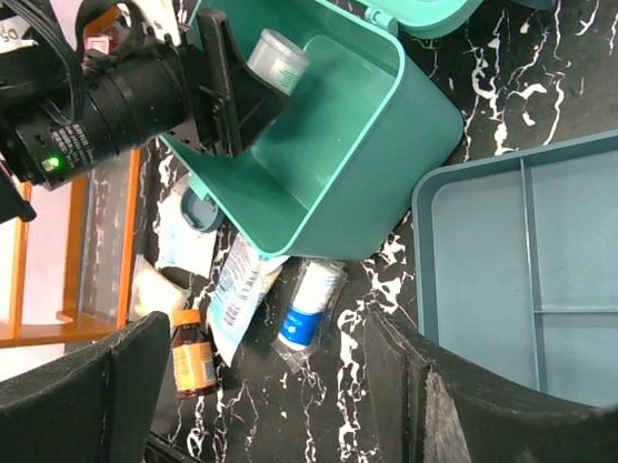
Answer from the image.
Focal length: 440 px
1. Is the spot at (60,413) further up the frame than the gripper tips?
nope
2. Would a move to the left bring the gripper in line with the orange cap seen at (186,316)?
yep
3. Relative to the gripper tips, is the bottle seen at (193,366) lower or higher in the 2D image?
lower
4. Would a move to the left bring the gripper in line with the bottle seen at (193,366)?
yep
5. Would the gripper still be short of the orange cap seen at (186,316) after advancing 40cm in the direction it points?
nope
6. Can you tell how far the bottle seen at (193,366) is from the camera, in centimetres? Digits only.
48
